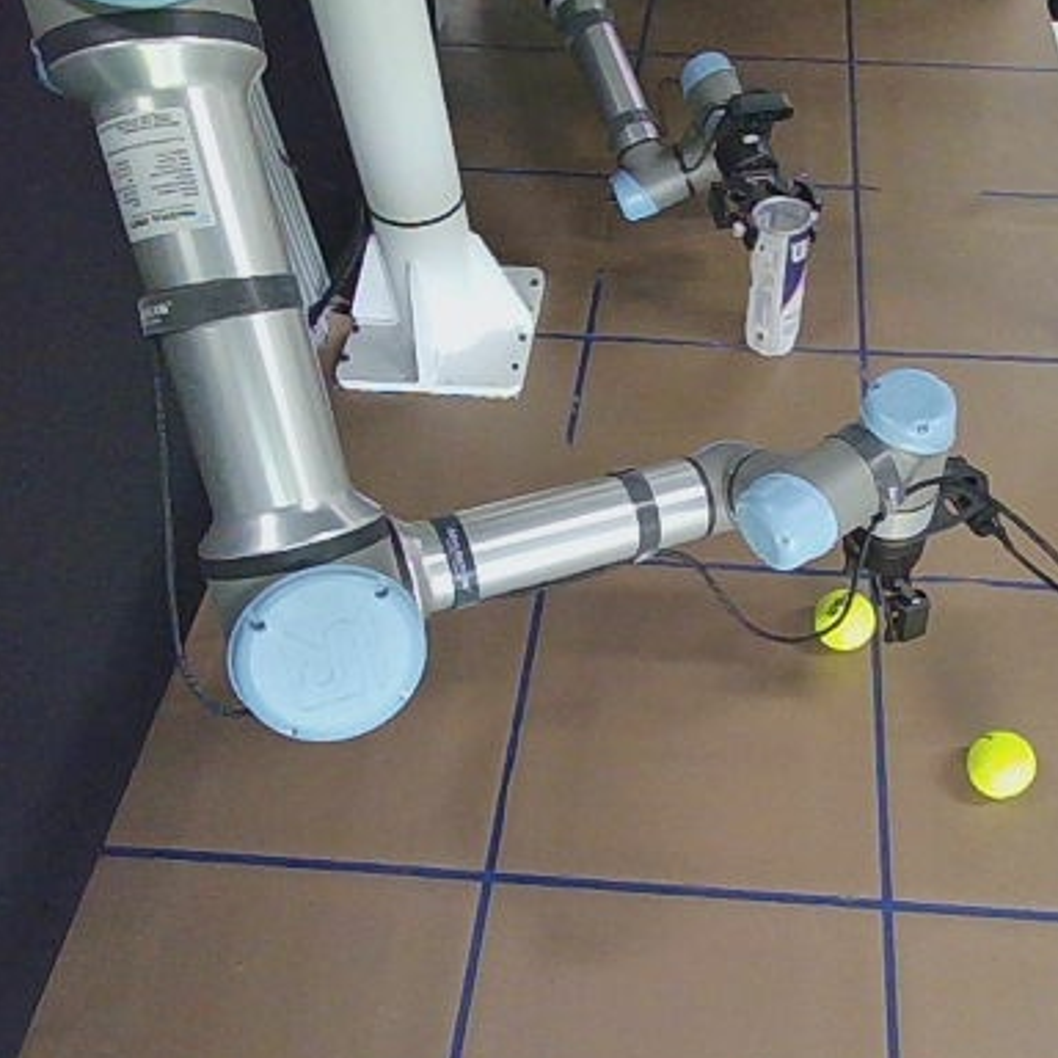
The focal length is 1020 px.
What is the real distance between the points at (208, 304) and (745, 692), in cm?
71.2
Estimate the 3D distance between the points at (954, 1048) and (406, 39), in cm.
116.5
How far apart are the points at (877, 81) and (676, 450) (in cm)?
99.7
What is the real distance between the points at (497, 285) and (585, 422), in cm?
23.3
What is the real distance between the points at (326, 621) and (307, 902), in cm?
51.2
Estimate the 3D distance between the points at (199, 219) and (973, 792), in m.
0.870
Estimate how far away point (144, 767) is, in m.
1.087
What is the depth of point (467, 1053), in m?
0.929
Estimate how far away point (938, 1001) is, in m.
0.953
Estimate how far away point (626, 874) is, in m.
1.023
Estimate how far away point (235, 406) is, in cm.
59.8
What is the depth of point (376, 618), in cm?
62.8
